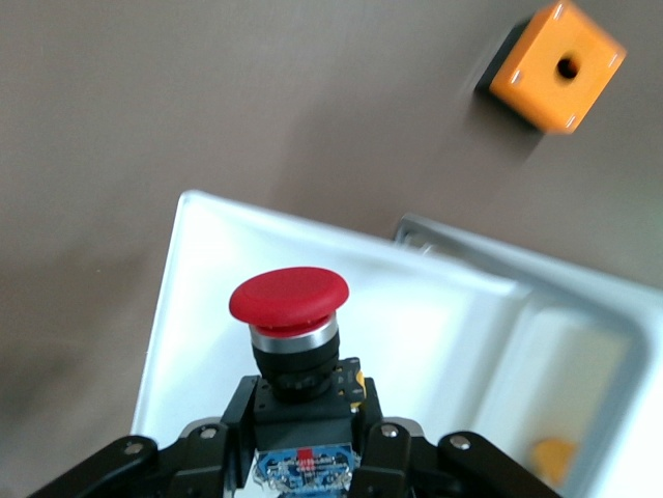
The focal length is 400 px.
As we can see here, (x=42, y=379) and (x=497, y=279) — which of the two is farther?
(x=42, y=379)

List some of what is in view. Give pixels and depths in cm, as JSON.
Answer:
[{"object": "red button", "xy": [289, 299], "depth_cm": 12.6}]

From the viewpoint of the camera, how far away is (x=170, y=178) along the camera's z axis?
0.375m

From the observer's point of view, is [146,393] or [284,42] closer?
[146,393]

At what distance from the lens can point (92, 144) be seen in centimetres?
35.9

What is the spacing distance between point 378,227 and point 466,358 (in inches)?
7.13

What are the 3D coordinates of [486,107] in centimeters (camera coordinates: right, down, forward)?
(15.0, -14.1, 39.2)

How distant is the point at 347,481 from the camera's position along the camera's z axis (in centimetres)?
13.4

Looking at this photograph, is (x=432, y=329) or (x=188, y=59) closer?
(x=432, y=329)

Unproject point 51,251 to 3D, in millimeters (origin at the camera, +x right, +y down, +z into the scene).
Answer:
(-268, 1, 377)

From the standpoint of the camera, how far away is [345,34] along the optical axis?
1.183 feet

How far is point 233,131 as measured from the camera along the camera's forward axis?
37.1 cm

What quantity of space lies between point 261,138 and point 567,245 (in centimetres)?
35.0

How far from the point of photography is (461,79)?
1.256 ft

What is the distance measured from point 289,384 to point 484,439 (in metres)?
0.060

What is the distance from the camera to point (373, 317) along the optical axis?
0.810 ft

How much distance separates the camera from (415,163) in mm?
400

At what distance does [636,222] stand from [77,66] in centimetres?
58.7
